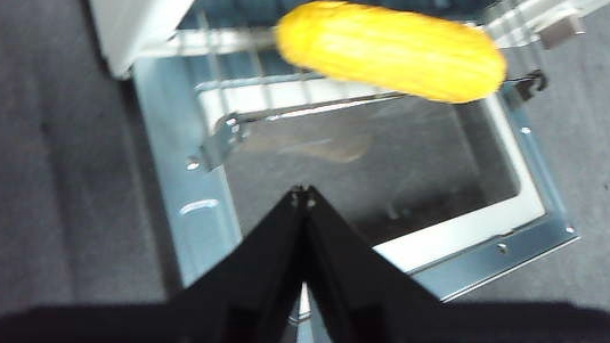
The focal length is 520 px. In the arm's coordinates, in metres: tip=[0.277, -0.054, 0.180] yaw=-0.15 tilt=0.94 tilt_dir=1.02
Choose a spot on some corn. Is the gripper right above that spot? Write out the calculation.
Corn: pixel (390, 51)
Going straight down, the gripper lands at: (145, 301)
Gap right in the picture: about 0.086 m
Gap up in the picture: about 0.112 m
Picture right, in the arm's axes = (cos(yaw), sin(yaw)) = (cos(-0.15), sin(-0.15)) = (0.989, -0.149)
Picture up, in the arm's axes = (-sin(yaw), cos(yaw)) = (0.149, 0.989)
Move = gap right * picture right + gap up * picture up = 0.086 * (0.989, -0.149) + 0.112 * (0.149, 0.989) = (0.102, 0.098) m
Goal = tip + move = (0.277, -0.054) + (0.102, 0.098) = (0.379, 0.044) m
Length of the move = sqrt(0.102^2 + 0.098^2) = 0.141 m
Lined up (within 0.02 m)? 0.141 >= 0.02, so no
